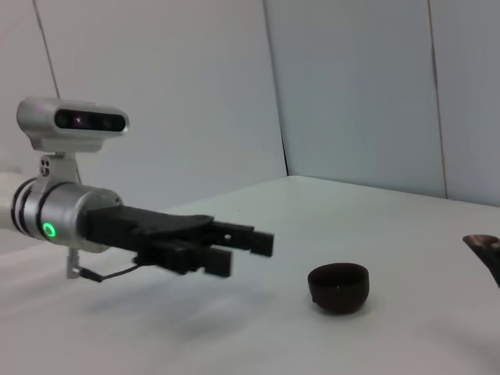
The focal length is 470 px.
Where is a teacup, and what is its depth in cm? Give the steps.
Location: (337, 287)
Endpoints: (308, 288), (369, 288)
Span in pixels = 369 - 308 = 61 px
Real span ≈ 5.3 cm
Distance from the camera = focal length * real span / span in pixels = 470 * 5.3 / 61 = 40.8 cm
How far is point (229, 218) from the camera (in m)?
0.765
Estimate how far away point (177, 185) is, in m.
0.889
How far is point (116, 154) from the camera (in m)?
0.828
